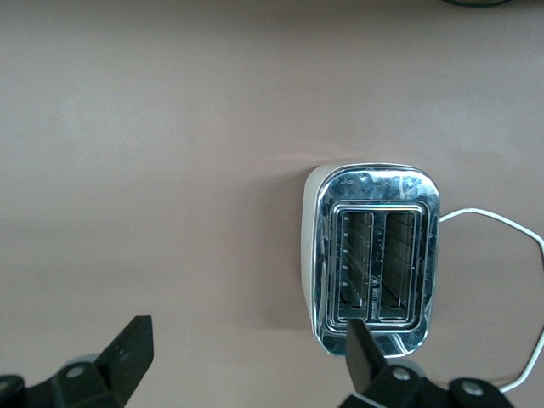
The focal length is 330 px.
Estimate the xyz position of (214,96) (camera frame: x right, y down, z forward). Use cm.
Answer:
(-9.9, -18.2, 54.7)

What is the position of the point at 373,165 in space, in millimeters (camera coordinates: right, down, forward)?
(118, -48, 391)

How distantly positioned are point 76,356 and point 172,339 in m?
0.185

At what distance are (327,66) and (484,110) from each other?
27.6cm

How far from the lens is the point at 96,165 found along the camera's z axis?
1.843 feet

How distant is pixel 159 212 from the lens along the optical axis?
0.574 metres

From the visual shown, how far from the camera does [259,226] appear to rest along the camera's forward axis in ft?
1.897

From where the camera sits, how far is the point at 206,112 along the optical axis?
55.0 cm

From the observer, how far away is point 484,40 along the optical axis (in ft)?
1.760

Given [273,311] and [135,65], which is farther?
[273,311]

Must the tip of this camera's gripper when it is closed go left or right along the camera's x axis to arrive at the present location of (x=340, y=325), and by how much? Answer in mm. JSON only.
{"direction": "right", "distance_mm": 95}

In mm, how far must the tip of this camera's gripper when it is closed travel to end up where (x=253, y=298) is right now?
447

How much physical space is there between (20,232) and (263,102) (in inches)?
19.01

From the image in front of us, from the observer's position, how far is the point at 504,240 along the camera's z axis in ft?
1.911

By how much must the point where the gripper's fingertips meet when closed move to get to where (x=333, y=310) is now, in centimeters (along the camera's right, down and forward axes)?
(8.6, 7.3, 25.0)

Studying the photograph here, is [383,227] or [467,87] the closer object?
[383,227]

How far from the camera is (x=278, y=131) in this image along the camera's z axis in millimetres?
555

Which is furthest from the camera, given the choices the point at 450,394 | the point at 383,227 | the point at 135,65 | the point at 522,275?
the point at 522,275

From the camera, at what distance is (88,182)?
566 mm

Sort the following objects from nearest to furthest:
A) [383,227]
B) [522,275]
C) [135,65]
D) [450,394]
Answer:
[450,394] < [383,227] < [135,65] < [522,275]

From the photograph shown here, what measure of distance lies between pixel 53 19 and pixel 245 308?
0.580 metres

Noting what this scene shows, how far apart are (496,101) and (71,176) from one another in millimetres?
736

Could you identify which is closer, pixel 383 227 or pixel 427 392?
pixel 427 392

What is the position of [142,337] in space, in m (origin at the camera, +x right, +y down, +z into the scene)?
(-0.056, 0.056, 0.138)

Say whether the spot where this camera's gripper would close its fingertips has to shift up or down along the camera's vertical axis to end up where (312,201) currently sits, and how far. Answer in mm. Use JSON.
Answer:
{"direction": "up", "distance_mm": 66}

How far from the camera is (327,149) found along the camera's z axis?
1.837 ft

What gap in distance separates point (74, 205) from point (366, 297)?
505 mm
